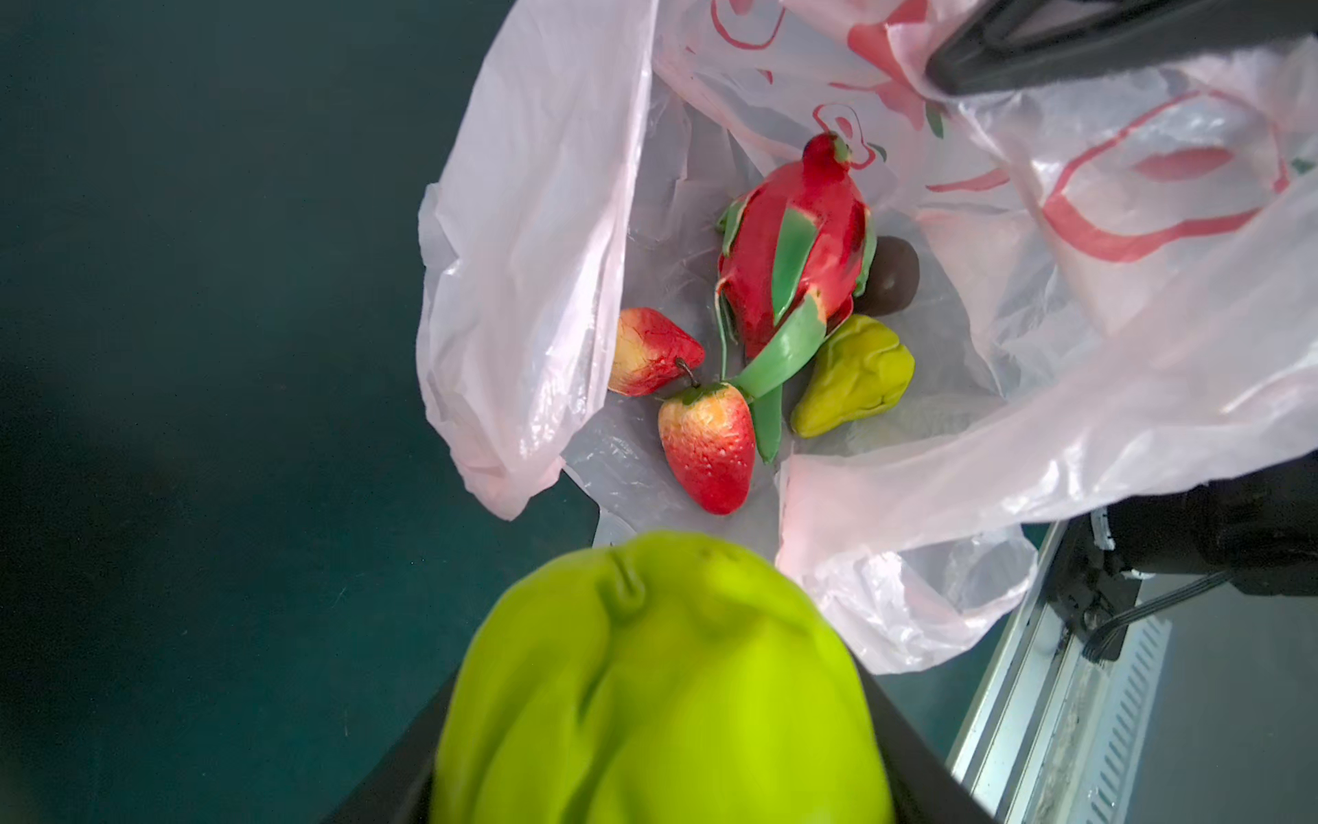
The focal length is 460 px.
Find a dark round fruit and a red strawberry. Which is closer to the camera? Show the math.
Dark round fruit: pixel (892, 275), depth ~ 34.0 cm
Red strawberry: pixel (706, 456), depth ~ 26.1 cm
Comparison: 26.1 < 34.0
Answer: red strawberry
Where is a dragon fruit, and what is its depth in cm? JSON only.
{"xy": [800, 242], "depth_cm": 26.7}
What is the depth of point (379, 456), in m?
0.251
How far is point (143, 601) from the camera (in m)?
0.207
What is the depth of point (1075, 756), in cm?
32.7
